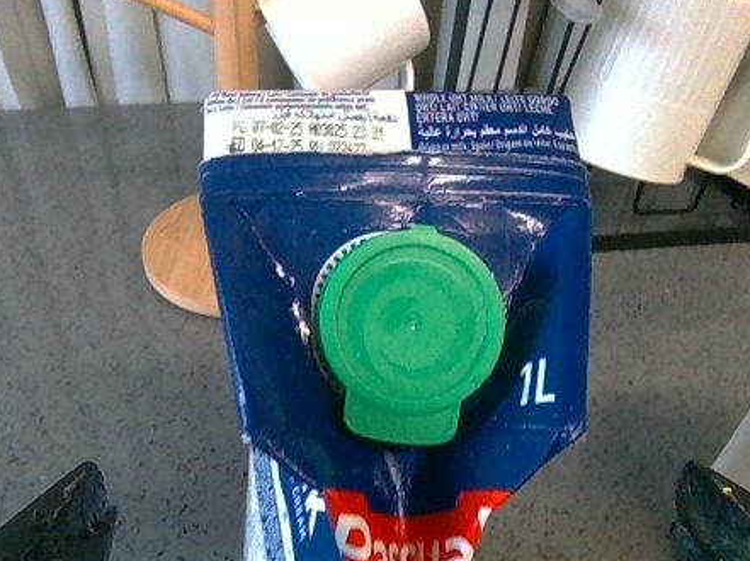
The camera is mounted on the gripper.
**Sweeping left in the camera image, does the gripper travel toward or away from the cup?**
away from

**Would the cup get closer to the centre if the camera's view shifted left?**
no

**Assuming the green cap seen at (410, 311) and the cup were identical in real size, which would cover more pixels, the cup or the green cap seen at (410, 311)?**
the green cap

